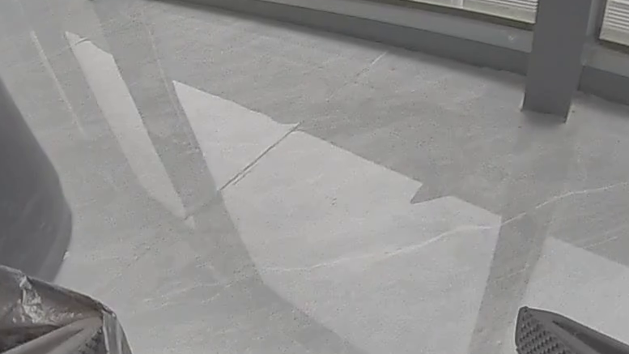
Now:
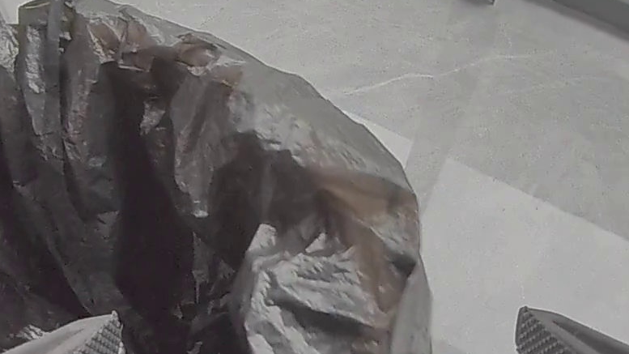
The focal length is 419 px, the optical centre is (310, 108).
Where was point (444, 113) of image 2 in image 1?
[501, 275]
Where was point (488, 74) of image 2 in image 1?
[557, 219]
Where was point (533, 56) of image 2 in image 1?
[611, 187]
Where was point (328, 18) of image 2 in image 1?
[378, 156]
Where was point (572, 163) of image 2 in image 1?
out of view
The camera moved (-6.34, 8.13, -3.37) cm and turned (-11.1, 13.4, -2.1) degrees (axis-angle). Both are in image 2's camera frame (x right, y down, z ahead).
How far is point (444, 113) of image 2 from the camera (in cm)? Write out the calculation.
In image 1: (501, 275)
Lens distortion: too large to triangulate
Depth: about 45.2 cm
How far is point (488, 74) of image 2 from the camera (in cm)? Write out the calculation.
In image 1: (557, 219)
Lens distortion: too large to triangulate
Depth: about 49.3 cm
